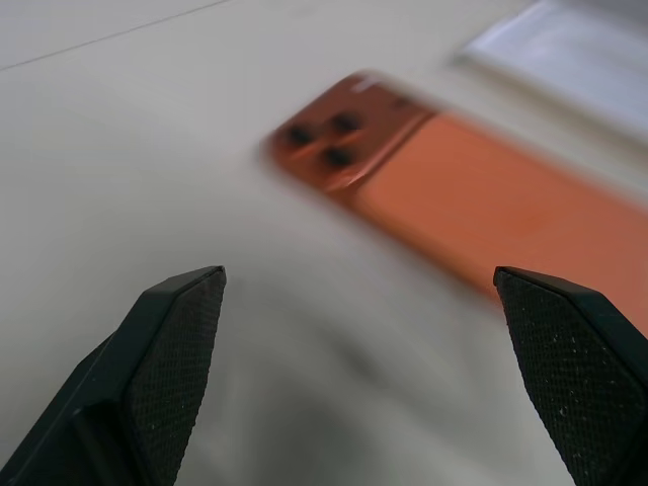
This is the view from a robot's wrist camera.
[request] Checking: how far is the point at 574,455 from the point at 346,188 (millimetres)? Tell me briefly.
[reply] I'd say 107 millimeters.
[request] When you look at this photo, can you tell me which of the two, the point at 186,431 or the point at 367,418, is positioned farther away from the camera that took it? Tell me briefly.
[reply] The point at 367,418 is farther.
[request] Camera-to-point at 334,234 range (millimetres)? Tell me briefly.
[reply] Approximately 150 millimeters.
